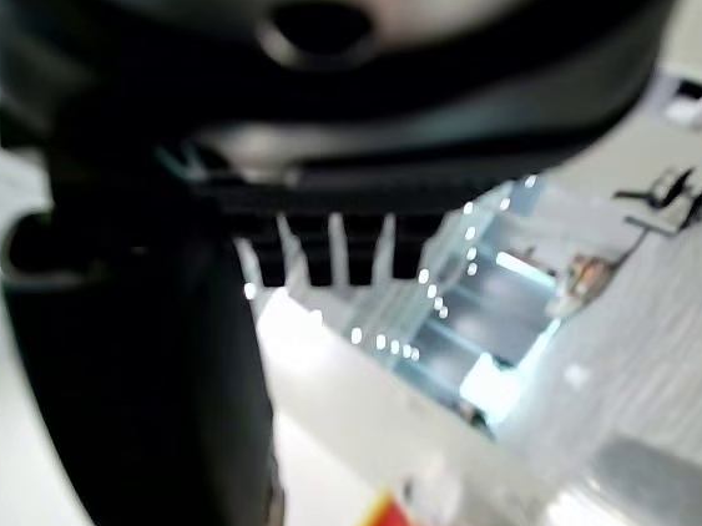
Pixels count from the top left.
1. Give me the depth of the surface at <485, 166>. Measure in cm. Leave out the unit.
6.2
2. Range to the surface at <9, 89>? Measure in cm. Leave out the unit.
5.1
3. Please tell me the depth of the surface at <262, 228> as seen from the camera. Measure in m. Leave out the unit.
0.105
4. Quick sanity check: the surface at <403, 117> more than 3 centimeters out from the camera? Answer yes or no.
yes
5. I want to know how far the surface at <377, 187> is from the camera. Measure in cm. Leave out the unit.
6.9
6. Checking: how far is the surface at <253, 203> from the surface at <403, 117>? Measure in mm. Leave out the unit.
33
